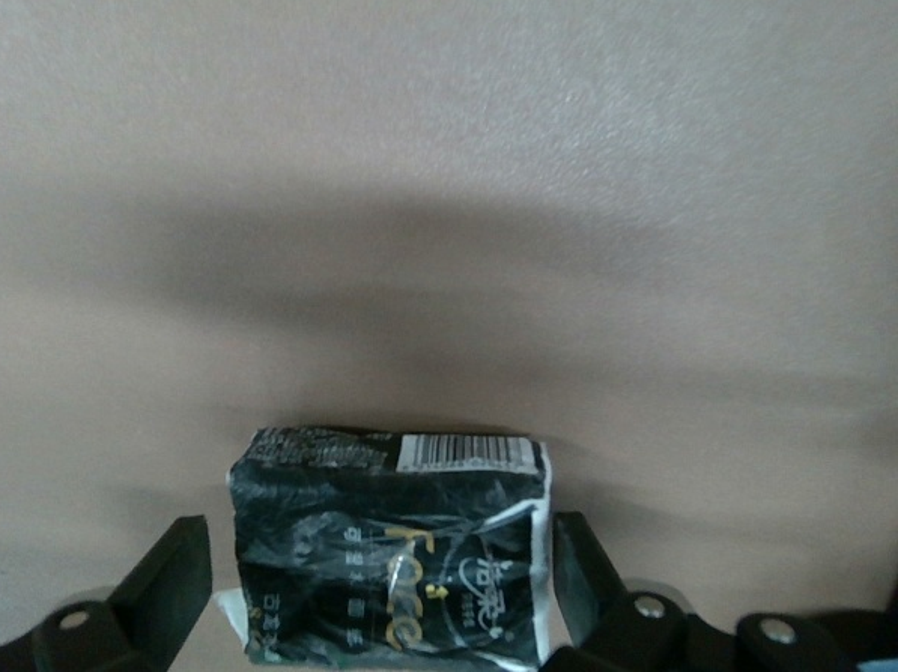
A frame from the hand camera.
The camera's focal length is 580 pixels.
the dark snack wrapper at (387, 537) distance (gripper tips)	32 mm
